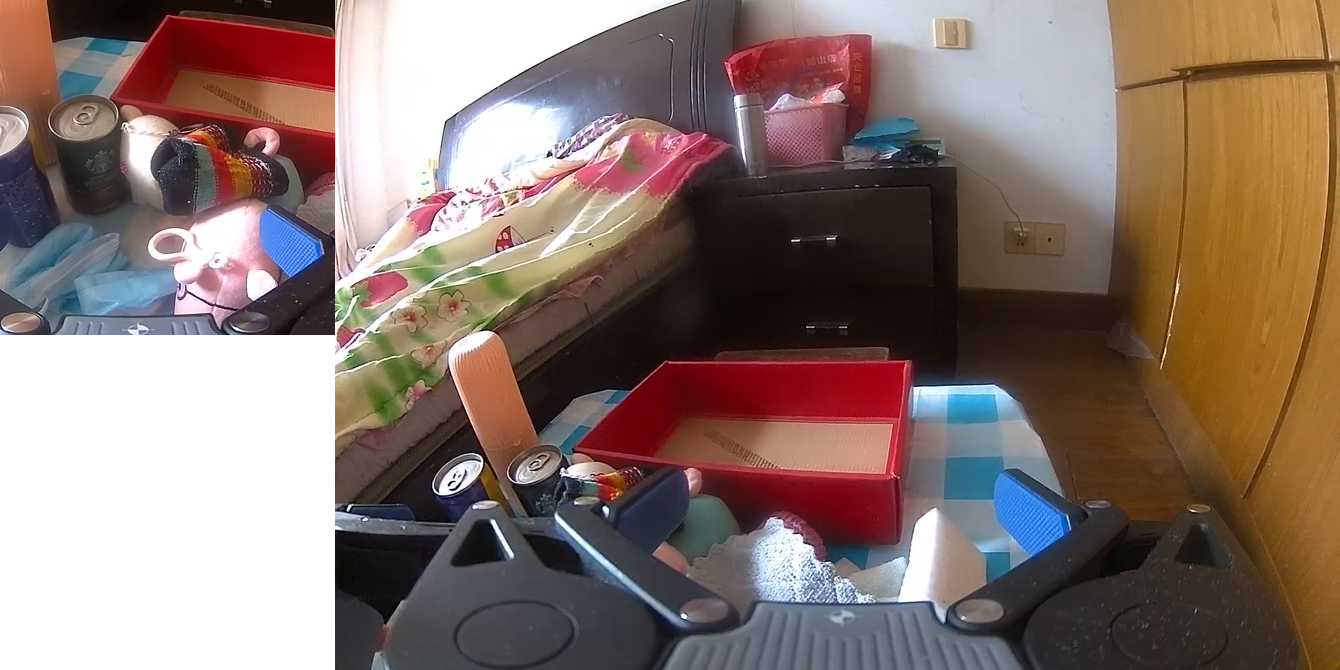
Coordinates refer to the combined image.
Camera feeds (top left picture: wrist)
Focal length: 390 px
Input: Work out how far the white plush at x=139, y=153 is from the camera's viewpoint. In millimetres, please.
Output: roughly 276 millimetres
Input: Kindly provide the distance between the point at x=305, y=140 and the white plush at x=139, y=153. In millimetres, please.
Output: roughly 135 millimetres
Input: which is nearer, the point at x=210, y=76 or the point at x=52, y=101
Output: the point at x=52, y=101
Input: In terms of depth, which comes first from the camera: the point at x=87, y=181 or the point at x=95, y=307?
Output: the point at x=95, y=307
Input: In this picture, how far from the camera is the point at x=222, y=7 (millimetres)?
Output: roughly 899 millimetres
